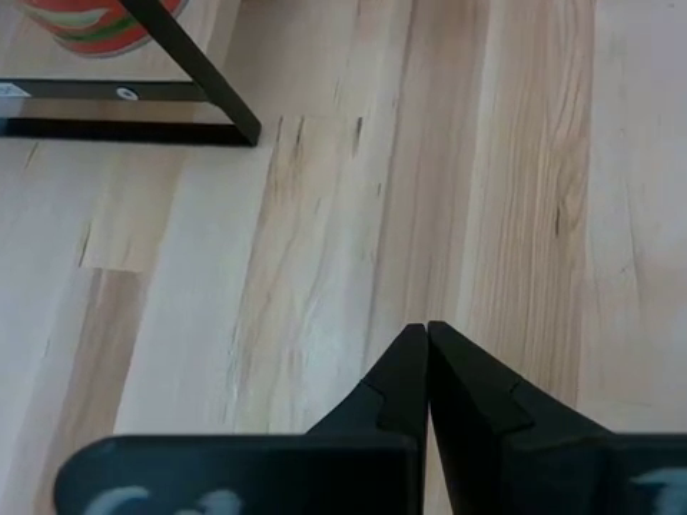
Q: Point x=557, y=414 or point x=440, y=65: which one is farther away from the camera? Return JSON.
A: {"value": "point x=440, y=65"}
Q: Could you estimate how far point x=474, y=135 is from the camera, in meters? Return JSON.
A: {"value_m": 0.189}
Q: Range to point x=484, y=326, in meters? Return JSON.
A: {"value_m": 0.168}
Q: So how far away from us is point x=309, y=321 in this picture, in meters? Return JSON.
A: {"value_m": 0.187}
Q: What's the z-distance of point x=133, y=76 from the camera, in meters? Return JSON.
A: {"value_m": 0.183}
